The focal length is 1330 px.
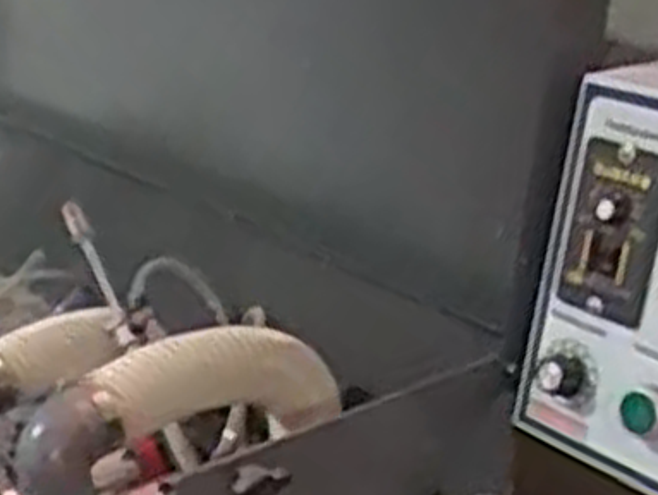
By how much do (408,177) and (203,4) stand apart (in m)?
0.297

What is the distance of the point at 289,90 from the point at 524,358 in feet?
1.226

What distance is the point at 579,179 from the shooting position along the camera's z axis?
74.5 cm

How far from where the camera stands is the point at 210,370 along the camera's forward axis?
985 millimetres

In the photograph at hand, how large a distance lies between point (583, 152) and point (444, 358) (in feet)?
0.710

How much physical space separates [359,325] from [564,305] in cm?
24.0

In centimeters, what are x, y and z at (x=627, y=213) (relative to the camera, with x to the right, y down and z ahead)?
(16.0, -1.8, 73.1)

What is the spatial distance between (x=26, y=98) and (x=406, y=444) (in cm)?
67.2

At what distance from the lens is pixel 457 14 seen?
904 mm

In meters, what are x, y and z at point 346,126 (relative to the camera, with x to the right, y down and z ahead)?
(0.013, -0.092, 1.017)

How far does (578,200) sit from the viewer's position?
74.8 cm

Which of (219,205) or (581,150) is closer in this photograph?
(581,150)

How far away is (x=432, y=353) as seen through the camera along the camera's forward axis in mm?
923

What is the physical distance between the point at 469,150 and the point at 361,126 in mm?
131

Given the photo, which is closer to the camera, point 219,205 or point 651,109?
point 651,109

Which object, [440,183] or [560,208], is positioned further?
[440,183]

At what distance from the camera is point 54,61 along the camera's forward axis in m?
1.297

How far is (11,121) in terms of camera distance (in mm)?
1349

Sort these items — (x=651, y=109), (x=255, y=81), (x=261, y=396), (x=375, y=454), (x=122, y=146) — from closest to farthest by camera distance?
(x=651, y=109) → (x=375, y=454) → (x=261, y=396) → (x=255, y=81) → (x=122, y=146)

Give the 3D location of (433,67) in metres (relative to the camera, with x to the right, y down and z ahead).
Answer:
(0.072, -0.124, 0.930)

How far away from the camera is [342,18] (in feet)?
3.338

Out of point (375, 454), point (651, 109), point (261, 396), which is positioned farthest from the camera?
point (261, 396)

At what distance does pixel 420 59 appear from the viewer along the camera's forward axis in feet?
3.099
